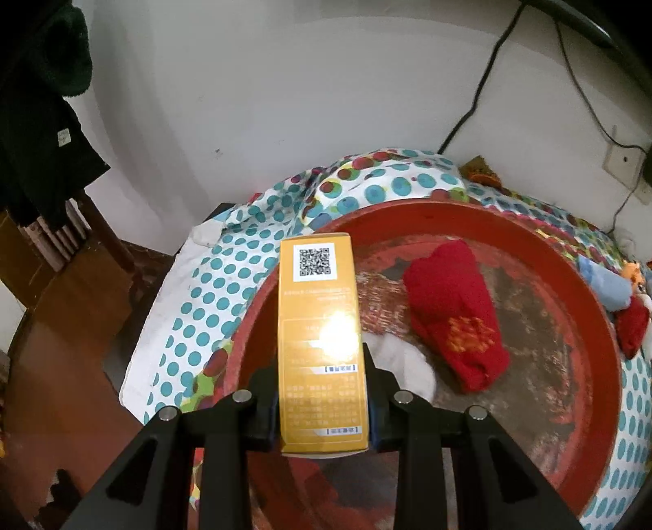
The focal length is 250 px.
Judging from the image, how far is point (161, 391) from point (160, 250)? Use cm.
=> 95.1
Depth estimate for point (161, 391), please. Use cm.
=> 30.1
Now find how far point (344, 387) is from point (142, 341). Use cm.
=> 43.5
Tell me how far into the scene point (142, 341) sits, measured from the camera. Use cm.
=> 35.6
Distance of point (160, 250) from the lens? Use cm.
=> 102.1
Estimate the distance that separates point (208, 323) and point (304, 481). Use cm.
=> 31.2
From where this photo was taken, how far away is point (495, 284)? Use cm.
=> 19.6
